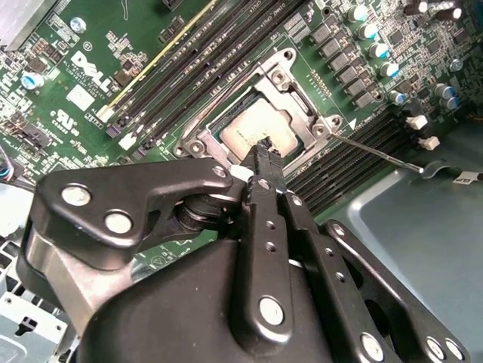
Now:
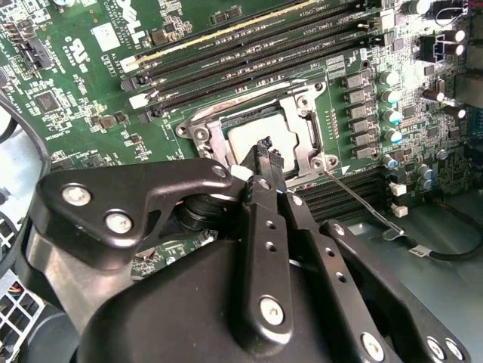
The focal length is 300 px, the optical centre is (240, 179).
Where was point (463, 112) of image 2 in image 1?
[458, 11]
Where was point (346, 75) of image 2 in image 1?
[311, 31]
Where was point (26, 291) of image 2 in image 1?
hidden
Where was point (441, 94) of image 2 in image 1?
[422, 3]
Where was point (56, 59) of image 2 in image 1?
[52, 134]
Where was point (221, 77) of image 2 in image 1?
[192, 88]
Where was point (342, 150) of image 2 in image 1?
[341, 106]
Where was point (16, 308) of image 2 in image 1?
hidden
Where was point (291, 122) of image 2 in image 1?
[275, 101]
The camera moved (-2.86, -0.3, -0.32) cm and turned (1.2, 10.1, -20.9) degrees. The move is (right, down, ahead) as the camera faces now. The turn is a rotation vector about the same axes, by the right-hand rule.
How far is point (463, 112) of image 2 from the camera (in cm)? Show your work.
In image 1: (458, 11)
Lens distortion: small
With the camera's turn undone = (458, 11) rotated by (-1.2, -10.1, 20.9) degrees = (422, 106)
Shift in x = 422 - 463 = -41 px
Pixels from centre = 422 - 240 = 182 px
Depth = (focal length * move right - pixels from centre * move ahead) / shift = (300 * (-2.86) - 182 * (-0.32)) / (-41) = (-858 - (-58.24)) / (-41) = -799.76 / (-41) = 19.5 cm
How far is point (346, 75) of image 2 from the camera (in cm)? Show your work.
In image 1: (311, 31)
Lens distortion: small
With the camera's turn undone = (311, 31) rotated by (-1.2, -10.1, 20.9) degrees = (302, 68)
Shift in x = 302 - 346 = -44 px
Pixels from centre = 302 - 240 = 62 px
Depth = (focal length * move right - pixels from centre * move ahead) / shift = (300 * (-2.86) - 62 * (-0.32)) / (-44) = (-858 - (-19.84)) / (-44) = -838.16 / (-44) = 19.0 cm
